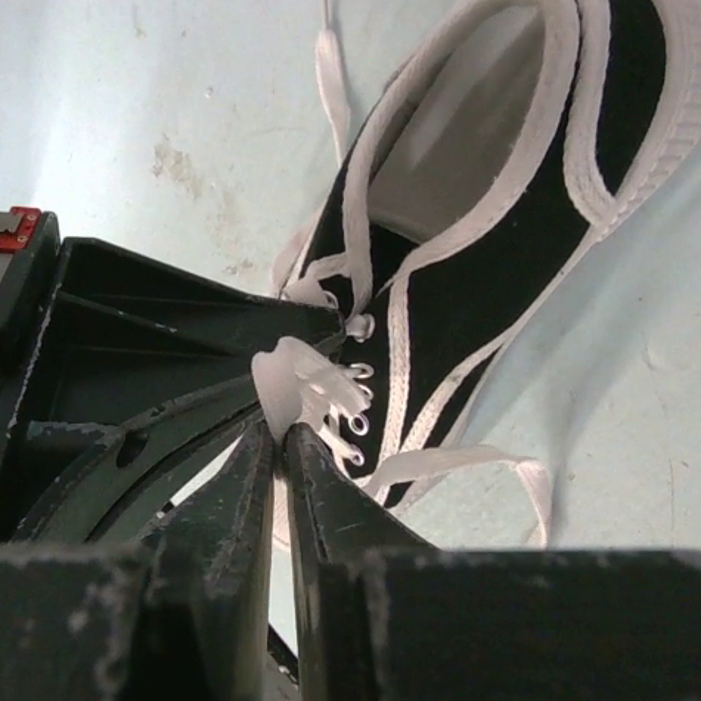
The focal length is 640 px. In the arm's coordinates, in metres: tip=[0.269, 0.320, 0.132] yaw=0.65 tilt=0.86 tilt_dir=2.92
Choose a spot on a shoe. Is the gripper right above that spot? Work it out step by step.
Shoe: at (512, 154)
Where the gripper would land: (395, 371)
Error right in the picture ≈ 0.035 m
Error up in the picture ≈ 0.063 m
Picture right, in the arm's axes = (cos(yaw), sin(yaw)) = (cos(0.65), sin(0.65)) = (0.796, 0.605)
Picture up, in the arm's axes = (-sin(yaw), cos(yaw)) = (-0.605, 0.796)
Move = error right × picture right + error up × picture up = 0.035 × (0.796, 0.605) + 0.063 × (-0.605, 0.796) = (-0.010, 0.071) m
Target = tip + move = (0.269, 0.320) + (-0.010, 0.071) = (0.259, 0.391) m
Length of the move = √((-0.010)² + 0.071²) = 0.072 m
Lined up (within 0.02 m)? 0.072 ≥ 0.02, so no
